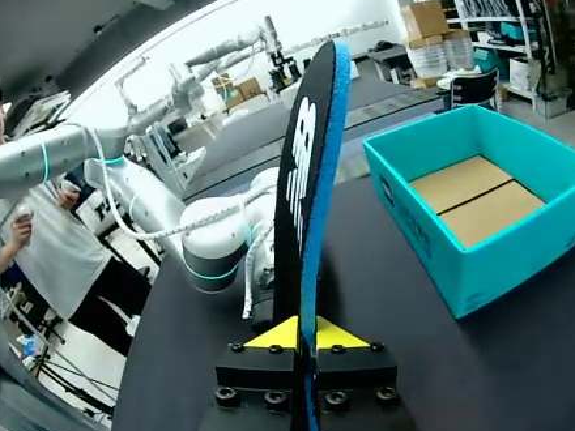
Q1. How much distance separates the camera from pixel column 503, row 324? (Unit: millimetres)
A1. I'd say 258 mm.

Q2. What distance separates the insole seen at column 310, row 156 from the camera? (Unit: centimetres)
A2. Roughly 9.6 cm from the viewpoint.

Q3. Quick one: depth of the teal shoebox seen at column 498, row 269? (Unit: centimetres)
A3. About 25.2 cm.

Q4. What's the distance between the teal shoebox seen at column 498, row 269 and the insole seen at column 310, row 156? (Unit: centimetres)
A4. That's roughly 30.0 cm.

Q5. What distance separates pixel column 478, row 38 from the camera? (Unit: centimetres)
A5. Estimated at 236.4 cm.

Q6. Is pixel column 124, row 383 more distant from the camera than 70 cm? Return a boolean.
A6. False

